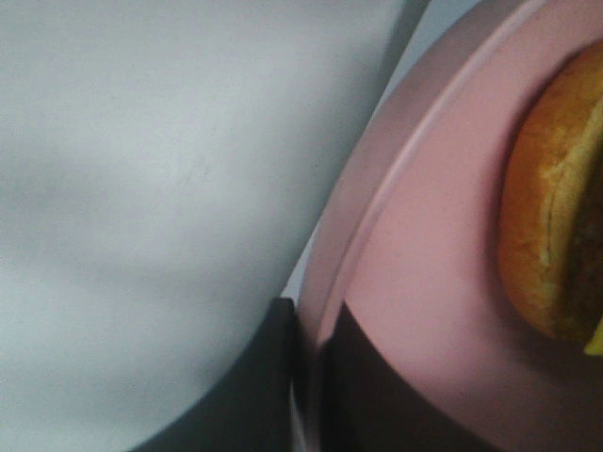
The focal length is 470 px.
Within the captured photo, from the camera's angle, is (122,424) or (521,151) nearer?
(521,151)

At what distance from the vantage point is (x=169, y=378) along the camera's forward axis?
0.212 metres

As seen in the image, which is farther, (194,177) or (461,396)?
(194,177)

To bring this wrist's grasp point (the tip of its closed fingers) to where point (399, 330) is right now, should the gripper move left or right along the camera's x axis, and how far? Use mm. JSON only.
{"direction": "right", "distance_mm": 27}

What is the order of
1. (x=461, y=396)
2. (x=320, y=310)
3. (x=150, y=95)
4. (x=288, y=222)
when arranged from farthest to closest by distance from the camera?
(x=288, y=222)
(x=150, y=95)
(x=461, y=396)
(x=320, y=310)

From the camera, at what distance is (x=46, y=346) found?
0.181 metres

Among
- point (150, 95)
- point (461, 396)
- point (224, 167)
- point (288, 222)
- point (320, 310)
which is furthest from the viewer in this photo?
point (288, 222)

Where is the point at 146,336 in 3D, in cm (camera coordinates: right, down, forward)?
(-6.6, 5.5, 20.1)

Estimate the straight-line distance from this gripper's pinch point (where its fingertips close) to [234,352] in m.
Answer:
0.116

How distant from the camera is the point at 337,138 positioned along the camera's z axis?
0.729 ft

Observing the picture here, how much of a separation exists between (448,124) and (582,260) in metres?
0.053

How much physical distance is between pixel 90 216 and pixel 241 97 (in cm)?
7.4

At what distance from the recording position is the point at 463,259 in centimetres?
13.9

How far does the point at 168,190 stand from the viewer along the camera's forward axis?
18.8cm

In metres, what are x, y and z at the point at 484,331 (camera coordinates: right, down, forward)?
(0.058, 0.039, 0.150)

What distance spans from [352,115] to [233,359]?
0.425 ft

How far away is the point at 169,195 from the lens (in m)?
0.189

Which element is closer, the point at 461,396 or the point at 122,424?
the point at 461,396

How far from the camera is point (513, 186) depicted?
0.438ft

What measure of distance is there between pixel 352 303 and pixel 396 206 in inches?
1.07

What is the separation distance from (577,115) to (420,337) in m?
0.073

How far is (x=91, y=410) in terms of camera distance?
0.649ft

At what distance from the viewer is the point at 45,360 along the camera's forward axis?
18.2 centimetres

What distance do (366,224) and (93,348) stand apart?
0.152 metres

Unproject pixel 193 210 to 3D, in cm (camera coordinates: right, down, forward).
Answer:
(-4.5, 0.1, 19.6)

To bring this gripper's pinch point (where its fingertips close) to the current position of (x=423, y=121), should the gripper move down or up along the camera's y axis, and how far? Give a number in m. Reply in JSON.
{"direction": "up", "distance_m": 0.046}

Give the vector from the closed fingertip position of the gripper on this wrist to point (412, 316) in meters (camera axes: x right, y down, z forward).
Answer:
(0.031, 0.000, 0.012)
